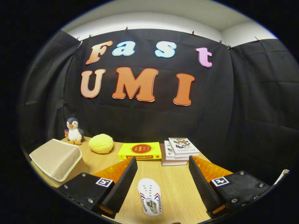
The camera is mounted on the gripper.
Next: the wooden table seen at (175, 186) or the yellow book seen at (140, 150), which is closer to the camera?
1: the yellow book
2: the wooden table
2
camera to the round yellow cushion seen at (101, 143) distance pls
1: 0.952 m
2: 0.540 m
2
Find the real distance, not the image one, between the round yellow cushion seen at (101, 143) and the wooden table seen at (175, 186).
1: 0.840 m
2: 0.479 m
2
Check whether the distance from the camera to the spot at (244, 152) exceeds 0.2 m.
1: No
2: Yes
2
